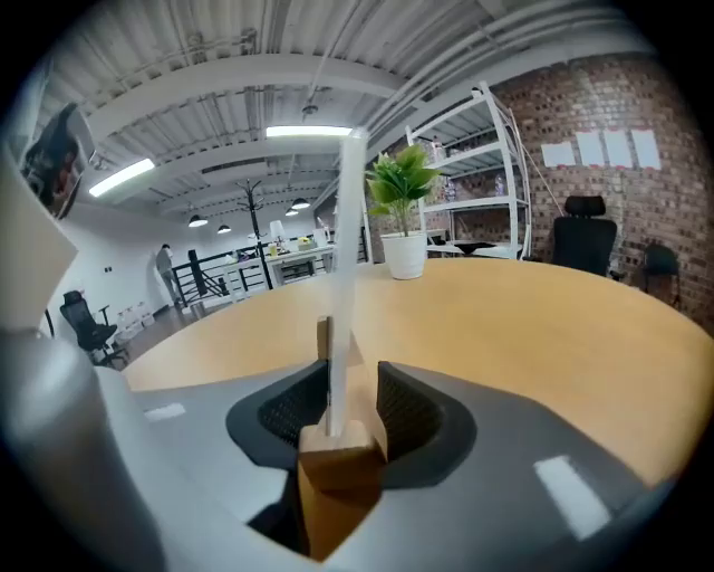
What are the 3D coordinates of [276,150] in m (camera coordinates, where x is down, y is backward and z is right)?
(-2.560, -2.696, -1.596)

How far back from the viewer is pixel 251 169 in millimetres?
3237

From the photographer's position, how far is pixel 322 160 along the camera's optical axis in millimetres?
3799

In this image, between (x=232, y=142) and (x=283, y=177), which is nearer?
(x=232, y=142)

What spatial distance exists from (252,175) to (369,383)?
16.765 ft

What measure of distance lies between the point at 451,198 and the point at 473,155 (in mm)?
488

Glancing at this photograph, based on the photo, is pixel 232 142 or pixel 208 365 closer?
pixel 208 365

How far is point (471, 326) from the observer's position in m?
0.187

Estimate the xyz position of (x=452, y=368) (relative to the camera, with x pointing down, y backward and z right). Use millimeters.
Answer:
(84, -134, 90)

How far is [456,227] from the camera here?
2070 millimetres

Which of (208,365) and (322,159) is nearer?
(208,365)

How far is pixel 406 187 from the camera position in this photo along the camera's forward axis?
36.9cm

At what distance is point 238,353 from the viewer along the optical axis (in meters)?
0.201

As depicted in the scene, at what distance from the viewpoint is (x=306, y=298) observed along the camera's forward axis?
15.93 inches

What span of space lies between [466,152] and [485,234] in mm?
1021

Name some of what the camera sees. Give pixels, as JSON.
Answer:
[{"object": "card stand", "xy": [338, 441]}]

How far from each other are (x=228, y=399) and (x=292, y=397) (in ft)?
0.100

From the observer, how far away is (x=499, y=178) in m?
1.110
